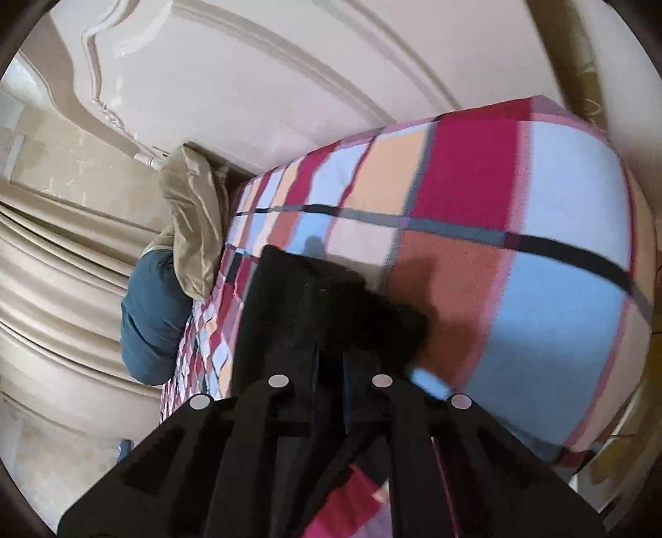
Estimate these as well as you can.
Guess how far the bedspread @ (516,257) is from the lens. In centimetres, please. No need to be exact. 8 centimetres
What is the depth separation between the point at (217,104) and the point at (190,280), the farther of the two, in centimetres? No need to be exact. 27 centimetres
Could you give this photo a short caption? Robot gripper over a plaid-covered bed
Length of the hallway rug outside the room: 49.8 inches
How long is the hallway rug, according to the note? The hallway rug is 49.8 inches long.
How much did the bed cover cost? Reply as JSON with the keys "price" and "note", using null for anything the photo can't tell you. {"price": null, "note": "The photo doesn't show what the bed cover cost."}
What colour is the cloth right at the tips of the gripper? The cloth at the gripper's tips is black.
